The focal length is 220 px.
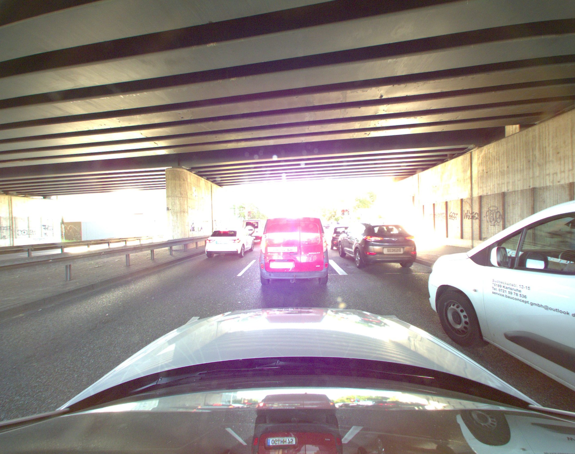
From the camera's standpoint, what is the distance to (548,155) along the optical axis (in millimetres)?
7092

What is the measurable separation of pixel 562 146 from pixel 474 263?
815 cm

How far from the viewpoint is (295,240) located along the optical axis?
17.0ft

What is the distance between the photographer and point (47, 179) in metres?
16.0

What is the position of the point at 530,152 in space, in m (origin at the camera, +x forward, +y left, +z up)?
(7.65, -8.50, 2.57)

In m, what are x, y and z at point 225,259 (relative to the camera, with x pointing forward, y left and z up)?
(9.98, 3.06, -1.52)

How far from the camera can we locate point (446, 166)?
11951mm

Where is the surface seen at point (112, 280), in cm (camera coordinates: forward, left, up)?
(583, 486, -147)

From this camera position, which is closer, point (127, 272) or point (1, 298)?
point (1, 298)

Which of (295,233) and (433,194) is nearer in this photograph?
(295,233)

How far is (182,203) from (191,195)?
1.08 m

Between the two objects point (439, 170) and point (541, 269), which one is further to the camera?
point (439, 170)

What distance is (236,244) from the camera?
32.6ft

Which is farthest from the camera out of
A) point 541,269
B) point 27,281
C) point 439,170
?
point 439,170

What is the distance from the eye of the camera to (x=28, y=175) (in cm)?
1515

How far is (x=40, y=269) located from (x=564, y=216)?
27.0 feet

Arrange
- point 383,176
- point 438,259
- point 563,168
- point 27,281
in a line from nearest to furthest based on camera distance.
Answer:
point 438,259
point 27,281
point 563,168
point 383,176

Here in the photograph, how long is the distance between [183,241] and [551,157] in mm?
14781

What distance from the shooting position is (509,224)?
220 cm

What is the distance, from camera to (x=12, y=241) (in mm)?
19835

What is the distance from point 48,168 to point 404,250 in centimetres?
2225

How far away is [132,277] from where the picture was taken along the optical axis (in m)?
6.46

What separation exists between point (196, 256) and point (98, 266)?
379 centimetres
